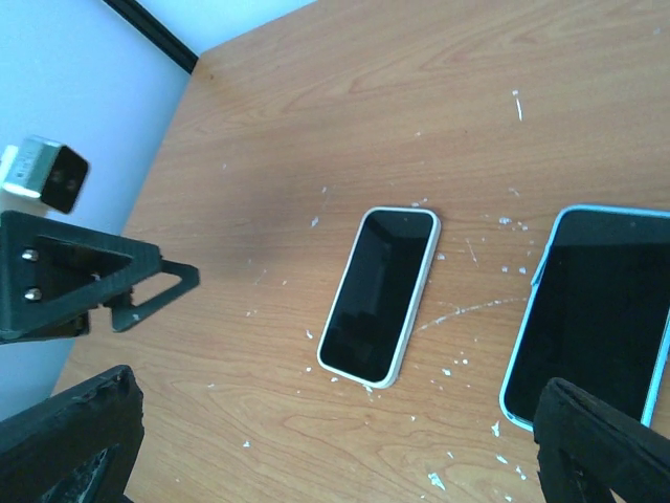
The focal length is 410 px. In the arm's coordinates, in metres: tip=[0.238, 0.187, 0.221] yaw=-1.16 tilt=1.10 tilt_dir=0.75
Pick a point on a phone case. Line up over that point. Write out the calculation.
Phone case: at (422, 277)
Where the gripper would land: (530, 444)
Error right in the picture ≈ -0.053 m
Error up in the picture ≈ 0.122 m
Picture right, in the arm's axes = (cos(yaw), sin(yaw)) = (cos(-1.16), sin(-1.16)) = (0.399, -0.917)
Picture up, in the arm's axes = (-sin(yaw), cos(yaw)) = (0.917, 0.399)
Move = error right * picture right + error up * picture up = -0.053 * (0.399, -0.917) + 0.122 * (0.917, 0.399) = (0.091, 0.097) m
New position = tip + move = (0.238, 0.187) + (0.091, 0.097) = (0.329, 0.284) m
Distance to move = sqrt(0.091^2 + 0.097^2) = 0.133 m
Lined up before the move (within 0.02 m)? 0.133 >= 0.02, so no
